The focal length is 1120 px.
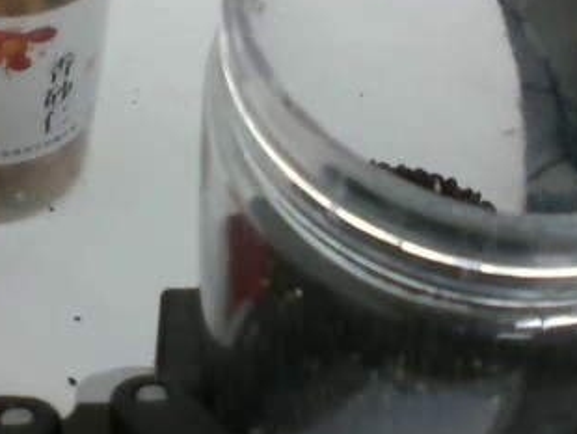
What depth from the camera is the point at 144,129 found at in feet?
1.22

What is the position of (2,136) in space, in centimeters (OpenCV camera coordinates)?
(-7.8, -2.2, 30.3)

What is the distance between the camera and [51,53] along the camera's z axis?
282 millimetres

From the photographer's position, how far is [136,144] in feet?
1.20

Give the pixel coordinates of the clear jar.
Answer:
(466, 170)

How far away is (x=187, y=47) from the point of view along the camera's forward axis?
0.40 metres

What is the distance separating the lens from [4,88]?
11.25 inches

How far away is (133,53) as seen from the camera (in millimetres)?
388

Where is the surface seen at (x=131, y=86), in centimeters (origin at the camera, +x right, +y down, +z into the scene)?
(-5.3, -4.4, 37.9)

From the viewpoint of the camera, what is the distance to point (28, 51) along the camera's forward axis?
10.89 inches

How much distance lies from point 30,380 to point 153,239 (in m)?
0.06

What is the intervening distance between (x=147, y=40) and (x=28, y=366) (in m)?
0.13

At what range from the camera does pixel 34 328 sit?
322mm
